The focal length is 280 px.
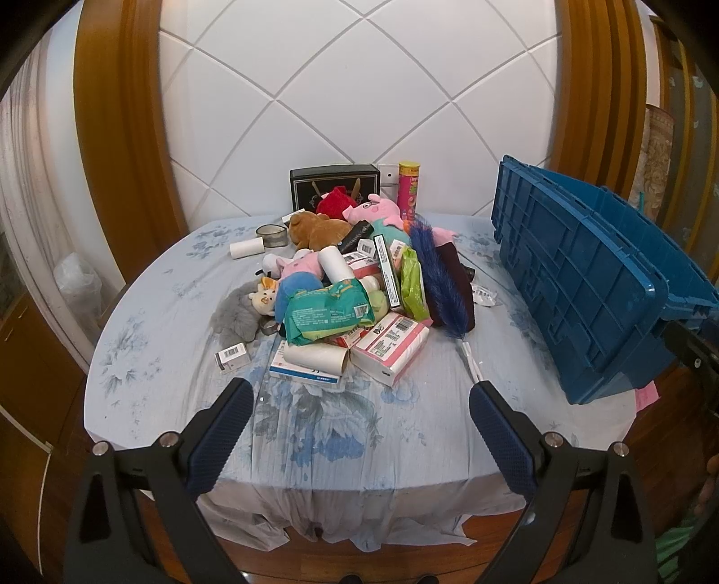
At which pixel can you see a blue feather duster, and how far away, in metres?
(438, 279), 0.533 metres

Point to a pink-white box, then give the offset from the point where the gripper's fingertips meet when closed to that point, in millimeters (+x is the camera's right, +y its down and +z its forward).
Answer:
[389,348], offset (49, 36, 304)

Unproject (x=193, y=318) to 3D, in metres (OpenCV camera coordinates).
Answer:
(-0.377, 0.031, 0.548)

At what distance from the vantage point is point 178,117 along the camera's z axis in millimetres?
672

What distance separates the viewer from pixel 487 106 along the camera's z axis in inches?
27.77

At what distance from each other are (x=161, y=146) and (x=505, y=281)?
3.936 ft

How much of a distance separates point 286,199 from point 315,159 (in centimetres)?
18.7

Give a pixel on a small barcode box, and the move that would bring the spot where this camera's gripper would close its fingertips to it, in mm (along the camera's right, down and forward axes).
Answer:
(232, 357), offset (-222, 59, 313)

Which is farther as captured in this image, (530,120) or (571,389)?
(530,120)

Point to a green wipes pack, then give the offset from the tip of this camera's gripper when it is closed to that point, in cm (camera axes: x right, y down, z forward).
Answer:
(328, 315), offset (-4.4, -1.9, 27.7)

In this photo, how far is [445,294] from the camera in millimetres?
513

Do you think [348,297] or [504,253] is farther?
[504,253]

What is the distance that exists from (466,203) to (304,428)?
962mm

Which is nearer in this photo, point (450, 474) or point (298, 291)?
point (450, 474)

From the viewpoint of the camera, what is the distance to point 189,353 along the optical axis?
0.47 m

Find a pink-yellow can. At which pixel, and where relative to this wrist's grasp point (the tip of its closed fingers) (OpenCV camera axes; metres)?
(409, 187), offset (0.161, -0.406, 0.678)

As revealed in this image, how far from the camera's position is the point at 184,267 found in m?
0.70

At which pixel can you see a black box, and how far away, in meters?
(335, 187), 0.749 meters

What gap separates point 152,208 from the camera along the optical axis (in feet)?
2.57

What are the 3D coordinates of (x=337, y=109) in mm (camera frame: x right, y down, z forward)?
(-69, -636, 739)

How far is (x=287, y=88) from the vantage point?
675mm

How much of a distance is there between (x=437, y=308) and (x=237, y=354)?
0.38 metres

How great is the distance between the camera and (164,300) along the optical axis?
1.955 feet
